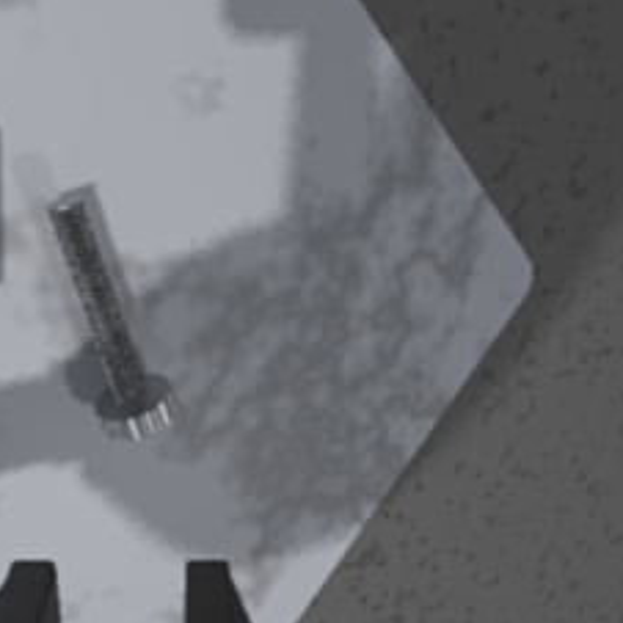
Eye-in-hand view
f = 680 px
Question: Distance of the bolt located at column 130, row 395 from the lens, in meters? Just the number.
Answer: 0.152

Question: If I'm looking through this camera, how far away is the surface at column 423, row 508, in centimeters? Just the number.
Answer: 25.5

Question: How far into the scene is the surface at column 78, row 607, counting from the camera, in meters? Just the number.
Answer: 0.176

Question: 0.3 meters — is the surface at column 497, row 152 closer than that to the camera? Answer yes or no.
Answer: yes

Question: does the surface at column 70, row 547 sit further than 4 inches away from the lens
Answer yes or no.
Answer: yes

